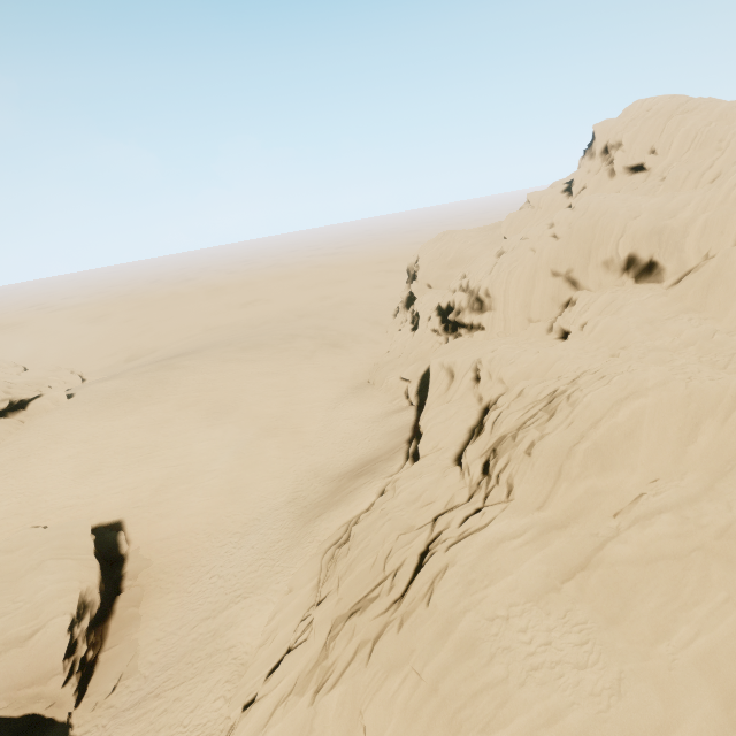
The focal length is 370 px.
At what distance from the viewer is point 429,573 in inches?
550

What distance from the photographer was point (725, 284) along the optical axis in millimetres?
23922

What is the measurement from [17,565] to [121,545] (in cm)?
558

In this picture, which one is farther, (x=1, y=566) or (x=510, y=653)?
(x=1, y=566)

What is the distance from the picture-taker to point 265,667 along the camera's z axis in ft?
62.2

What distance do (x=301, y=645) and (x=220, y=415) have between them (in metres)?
26.3

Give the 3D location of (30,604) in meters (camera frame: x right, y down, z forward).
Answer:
(-18.46, 12.92, 20.12)

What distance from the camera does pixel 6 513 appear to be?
28.4 meters

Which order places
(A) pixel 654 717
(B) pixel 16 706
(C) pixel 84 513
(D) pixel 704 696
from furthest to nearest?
1. (C) pixel 84 513
2. (B) pixel 16 706
3. (D) pixel 704 696
4. (A) pixel 654 717

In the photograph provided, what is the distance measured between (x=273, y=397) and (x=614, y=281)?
115 feet

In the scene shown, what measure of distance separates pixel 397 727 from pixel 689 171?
39180mm

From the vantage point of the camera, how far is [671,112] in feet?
106

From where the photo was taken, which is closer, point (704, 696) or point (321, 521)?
point (704, 696)

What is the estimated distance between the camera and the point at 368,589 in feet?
54.9

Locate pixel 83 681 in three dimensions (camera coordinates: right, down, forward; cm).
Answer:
(-1566, 1724, 2025)

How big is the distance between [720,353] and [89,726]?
38.9 meters

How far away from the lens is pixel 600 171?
36.0 m

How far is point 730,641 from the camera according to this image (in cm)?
1164

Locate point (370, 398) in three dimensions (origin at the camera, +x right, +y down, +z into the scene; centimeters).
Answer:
(34, 359, 4341)

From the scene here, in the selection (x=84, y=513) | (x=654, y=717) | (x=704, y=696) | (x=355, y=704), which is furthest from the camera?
(x=84, y=513)

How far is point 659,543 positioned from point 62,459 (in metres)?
42.7

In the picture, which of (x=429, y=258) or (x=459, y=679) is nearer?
(x=459, y=679)

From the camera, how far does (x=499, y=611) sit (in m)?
12.2
